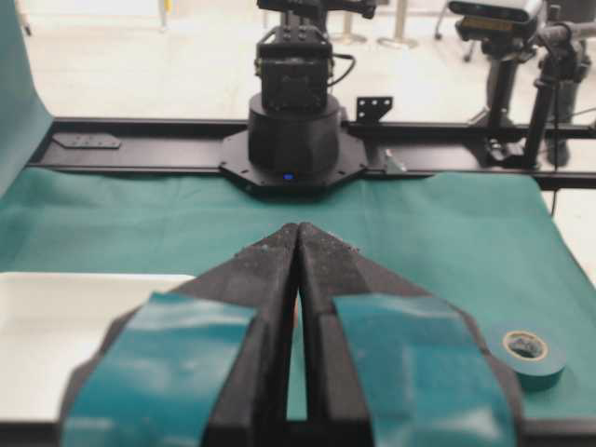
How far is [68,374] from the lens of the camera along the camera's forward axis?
0.129 meters

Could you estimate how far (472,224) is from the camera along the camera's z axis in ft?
2.388

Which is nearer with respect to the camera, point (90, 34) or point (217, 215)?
point (217, 215)

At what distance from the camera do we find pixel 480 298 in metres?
0.119

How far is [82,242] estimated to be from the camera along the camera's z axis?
682mm

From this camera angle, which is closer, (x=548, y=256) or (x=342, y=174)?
(x=548, y=256)

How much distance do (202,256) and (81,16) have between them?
14.361ft

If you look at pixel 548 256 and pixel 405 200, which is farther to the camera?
pixel 405 200

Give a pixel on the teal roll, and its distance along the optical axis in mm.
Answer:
(528, 352), 101 mm

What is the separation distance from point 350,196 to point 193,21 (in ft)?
13.367

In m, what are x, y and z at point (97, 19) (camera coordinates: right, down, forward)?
(-1.476, -1.536, 4.537)

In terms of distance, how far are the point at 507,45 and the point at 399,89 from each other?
247.1 centimetres

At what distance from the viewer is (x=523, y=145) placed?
34.83 inches

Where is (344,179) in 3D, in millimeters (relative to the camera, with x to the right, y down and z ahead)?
(72, -53, 788)

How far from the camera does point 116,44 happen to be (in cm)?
400.3

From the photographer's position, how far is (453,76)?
3372mm

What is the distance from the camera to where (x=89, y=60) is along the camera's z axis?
3720 mm

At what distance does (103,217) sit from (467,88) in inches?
112.58
